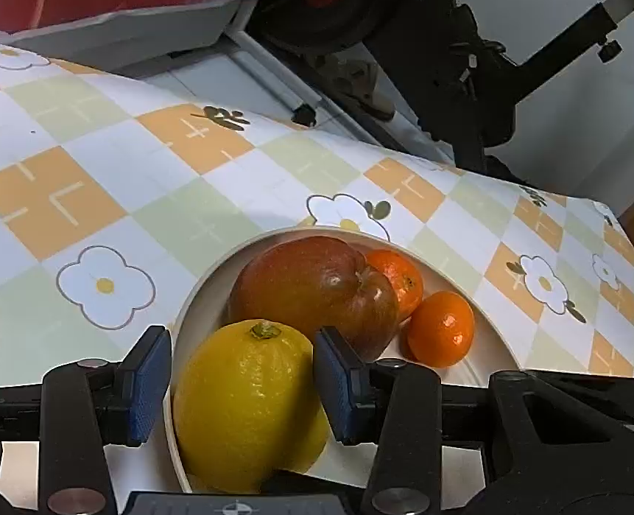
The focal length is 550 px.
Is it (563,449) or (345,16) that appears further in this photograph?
(345,16)

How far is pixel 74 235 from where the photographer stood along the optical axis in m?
0.24

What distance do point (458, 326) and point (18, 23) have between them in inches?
30.09

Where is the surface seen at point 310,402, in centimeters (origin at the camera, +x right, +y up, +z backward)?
(-0.1, -4.5, -16.6)

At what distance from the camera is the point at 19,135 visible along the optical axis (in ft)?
0.83

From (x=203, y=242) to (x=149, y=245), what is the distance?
0.096ft

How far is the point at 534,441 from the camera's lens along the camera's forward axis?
76 millimetres

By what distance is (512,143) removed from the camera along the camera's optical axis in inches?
57.03

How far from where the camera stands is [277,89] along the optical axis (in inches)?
51.57

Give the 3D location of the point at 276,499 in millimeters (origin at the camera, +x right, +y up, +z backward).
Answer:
(-4, -31, -65)

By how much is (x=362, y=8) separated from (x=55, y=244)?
1.14m

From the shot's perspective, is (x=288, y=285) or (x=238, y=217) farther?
(x=238, y=217)

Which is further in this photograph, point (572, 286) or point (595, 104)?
point (595, 104)

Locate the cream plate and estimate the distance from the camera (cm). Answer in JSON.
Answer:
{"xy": [492, 347], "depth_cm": 29.9}

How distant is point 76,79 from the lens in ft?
0.99

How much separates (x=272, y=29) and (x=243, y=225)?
116.2cm

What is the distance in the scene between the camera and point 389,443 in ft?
0.26

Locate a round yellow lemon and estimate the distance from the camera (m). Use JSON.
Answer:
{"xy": [250, 409], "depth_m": 0.162}

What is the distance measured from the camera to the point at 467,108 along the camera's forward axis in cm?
118.7
